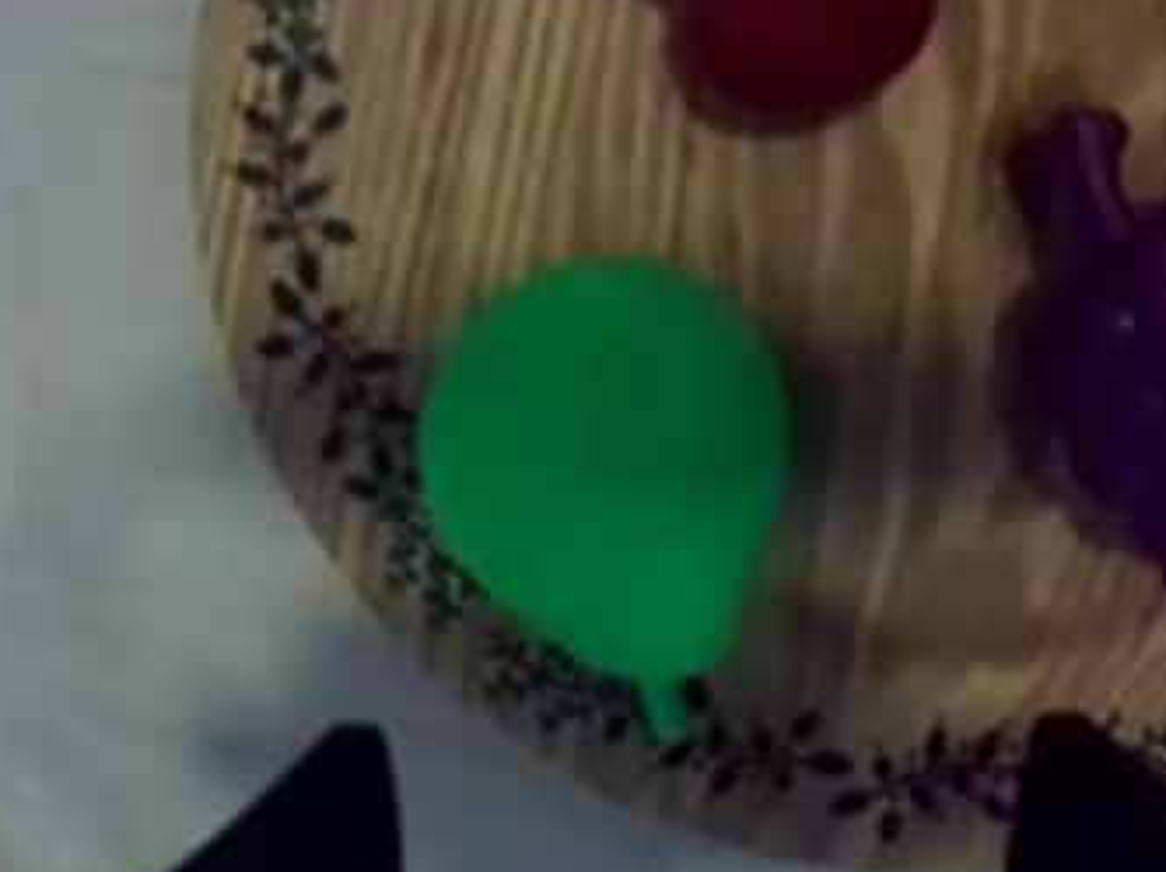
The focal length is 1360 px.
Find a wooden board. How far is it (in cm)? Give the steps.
Position in the image: (453, 138)
Edge pixels: (931, 43), (931, 870)
Size in pixels = 870 − 43 = 827 px
Physical size ≈ 17.9 cm
Distance from the camera = focal length × physical size / size in pixels = 1360 × 17.9 / 827 = 29.4 cm
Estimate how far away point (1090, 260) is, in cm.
24.0
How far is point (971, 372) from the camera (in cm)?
27.9
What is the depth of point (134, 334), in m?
0.289
